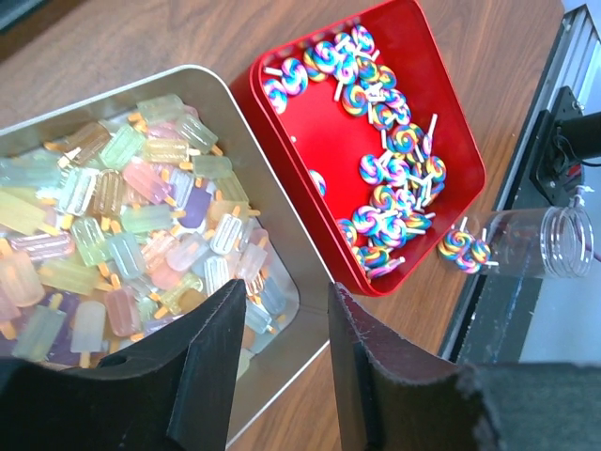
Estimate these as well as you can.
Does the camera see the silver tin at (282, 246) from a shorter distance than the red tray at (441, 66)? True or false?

true

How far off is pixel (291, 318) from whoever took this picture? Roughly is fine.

around 0.28 metres

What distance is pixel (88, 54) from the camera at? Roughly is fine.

around 0.22 metres

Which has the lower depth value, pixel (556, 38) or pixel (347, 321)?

pixel (347, 321)

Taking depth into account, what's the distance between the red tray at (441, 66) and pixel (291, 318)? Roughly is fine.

around 0.25 metres

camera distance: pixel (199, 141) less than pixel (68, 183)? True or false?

false

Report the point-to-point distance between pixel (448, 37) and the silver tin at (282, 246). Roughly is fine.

around 0.34 metres

